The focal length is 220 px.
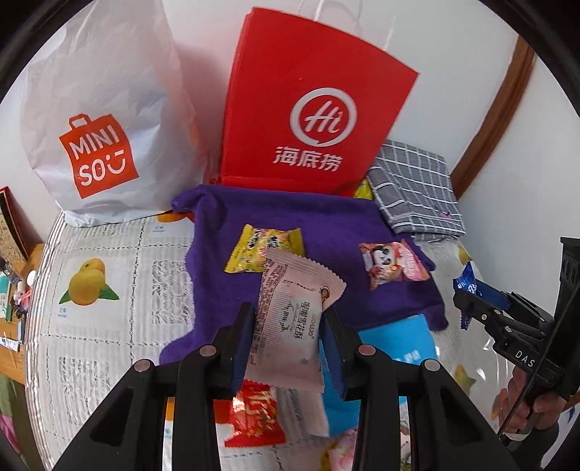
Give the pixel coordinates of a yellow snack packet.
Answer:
(263, 250)

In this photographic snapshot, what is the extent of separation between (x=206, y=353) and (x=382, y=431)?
6.5 cm

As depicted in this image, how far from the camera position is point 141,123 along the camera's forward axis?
0.15 metres

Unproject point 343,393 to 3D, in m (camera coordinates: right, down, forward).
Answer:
(0.020, 0.050, 0.066)

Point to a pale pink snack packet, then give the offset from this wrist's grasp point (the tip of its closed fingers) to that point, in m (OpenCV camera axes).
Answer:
(294, 322), offset (0.004, 0.001, -0.024)

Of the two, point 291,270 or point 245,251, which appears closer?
point 291,270

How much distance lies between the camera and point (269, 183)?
0.31 meters

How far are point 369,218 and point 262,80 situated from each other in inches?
10.88

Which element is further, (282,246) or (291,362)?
(282,246)

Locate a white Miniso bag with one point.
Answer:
[102,120]

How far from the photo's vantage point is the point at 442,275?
36.6cm

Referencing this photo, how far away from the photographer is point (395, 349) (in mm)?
181

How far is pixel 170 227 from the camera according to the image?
0.876 ft

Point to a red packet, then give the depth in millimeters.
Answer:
(254, 417), 149 millimeters

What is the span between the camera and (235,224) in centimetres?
29.3

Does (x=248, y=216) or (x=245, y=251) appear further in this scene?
(x=248, y=216)

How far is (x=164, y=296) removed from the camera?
212 mm

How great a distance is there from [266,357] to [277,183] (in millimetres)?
256

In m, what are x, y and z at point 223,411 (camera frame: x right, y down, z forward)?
(-0.057, 0.146, 0.160)

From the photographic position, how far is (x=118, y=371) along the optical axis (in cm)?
14.7

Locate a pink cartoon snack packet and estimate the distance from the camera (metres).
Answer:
(393,265), 0.278 metres

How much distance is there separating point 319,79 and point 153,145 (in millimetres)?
190
